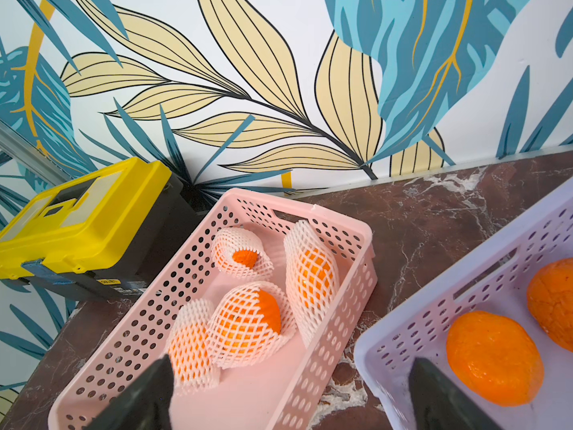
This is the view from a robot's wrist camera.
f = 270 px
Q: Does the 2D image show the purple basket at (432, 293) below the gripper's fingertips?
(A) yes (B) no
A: (B)
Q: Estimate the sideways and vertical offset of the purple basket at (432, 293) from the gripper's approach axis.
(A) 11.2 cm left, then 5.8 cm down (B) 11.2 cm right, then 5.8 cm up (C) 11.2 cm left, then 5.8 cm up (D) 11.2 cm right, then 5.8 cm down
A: (D)
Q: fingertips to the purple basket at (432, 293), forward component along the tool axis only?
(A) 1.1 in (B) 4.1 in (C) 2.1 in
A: (B)
